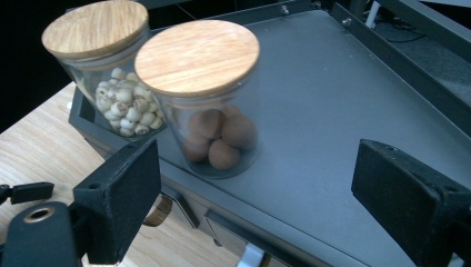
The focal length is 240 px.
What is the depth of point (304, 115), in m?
0.208
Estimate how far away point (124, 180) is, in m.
0.070
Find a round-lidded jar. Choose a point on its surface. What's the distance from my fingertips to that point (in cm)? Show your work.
Where the fingertips would meet: at (254, 147), depth ≈ 11.2 cm
Round-lidded jar: at (197, 60), depth ≈ 12.4 cm
Ahead = object depth − fingertip depth = 12.4 − 11.2 = 1.2 cm
Right of the fingertips ≈ -2.8 cm
Down from the fingertips ≈ -4.4 cm
Distance = √(ahead² + right² + down²) = √(1.2² + (-2.8)² + (-4.4)²) = 5.4 cm
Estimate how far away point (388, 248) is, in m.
0.140
